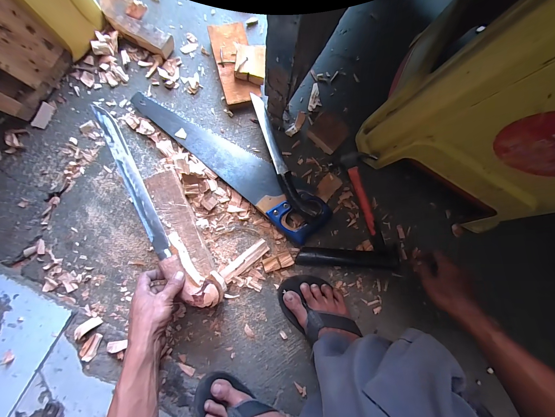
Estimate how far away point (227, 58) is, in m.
0.516
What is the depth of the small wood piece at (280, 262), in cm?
52.1
